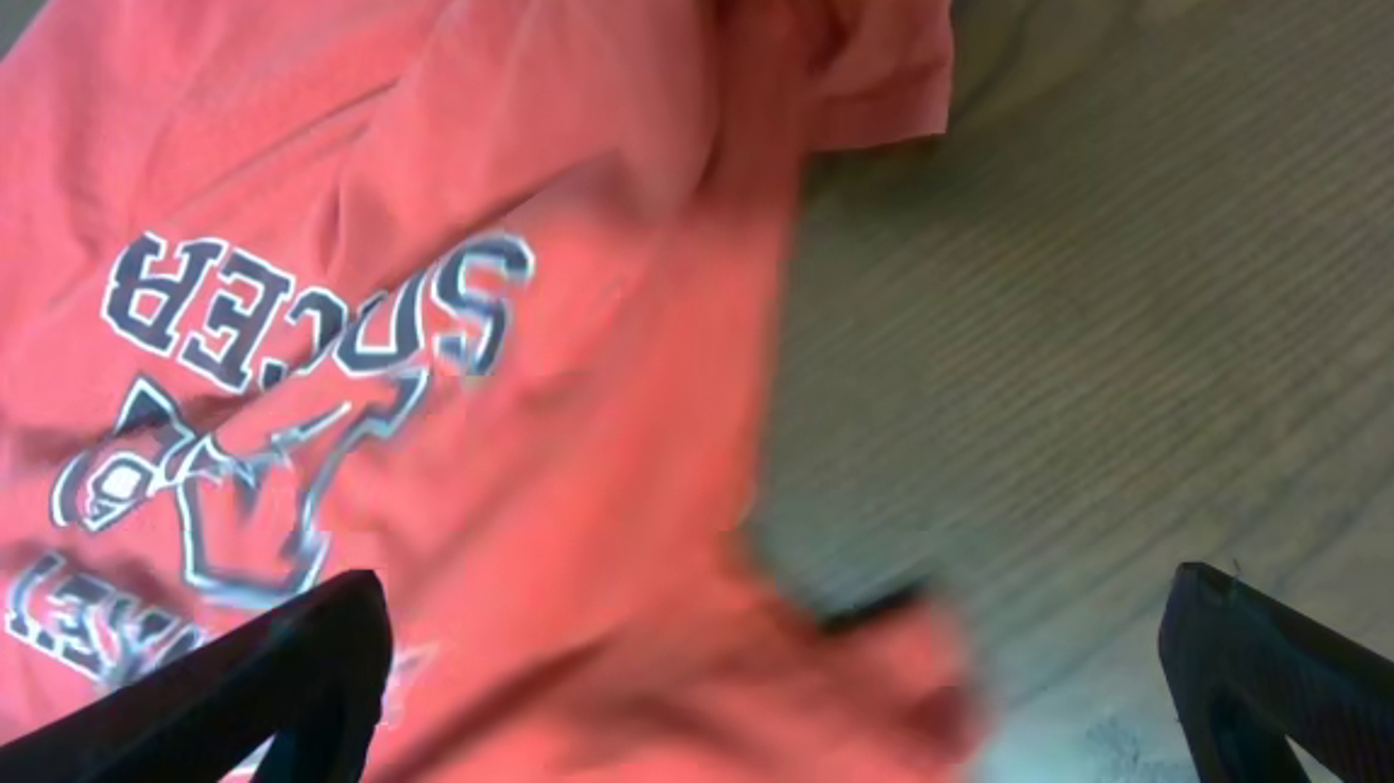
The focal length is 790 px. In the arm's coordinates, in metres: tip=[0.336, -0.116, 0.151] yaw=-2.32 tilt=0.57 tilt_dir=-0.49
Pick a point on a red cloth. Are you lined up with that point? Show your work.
Red cloth: pixel (406, 139)
Spot straight below the gripper: (853, 513)
Gap right in the image ≈ -0.156 m
Gap up in the image ≈ 0.128 m
Image right, in the arm's axes = (cos(yaw), sin(yaw)) = (cos(-2.32), sin(-2.32)) = (-0.681, -0.732)
Image up, in the arm's axes = (-sin(yaw), cos(yaw)) = (0.732, -0.681)
Move = gap right * image right + gap up * image up = -0.156 * (-0.681, -0.732) + 0.128 * (0.732, -0.681) = (0.200, 0.027) m
Goal = tip + move = (0.336, -0.116) + (0.200, 0.027) = (0.536, -0.089) m
Length of the move = sqrt(0.200^2 + 0.027^2) = 0.202 m
Lined up (within 0.02 m)? 0.202 >= 0.02, so no
